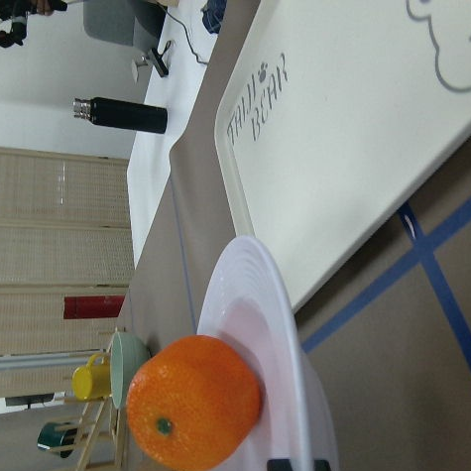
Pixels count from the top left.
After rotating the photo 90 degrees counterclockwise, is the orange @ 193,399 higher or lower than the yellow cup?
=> higher
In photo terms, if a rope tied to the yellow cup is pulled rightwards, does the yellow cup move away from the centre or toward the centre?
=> toward the centre
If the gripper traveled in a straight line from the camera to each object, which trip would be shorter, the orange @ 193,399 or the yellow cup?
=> the orange
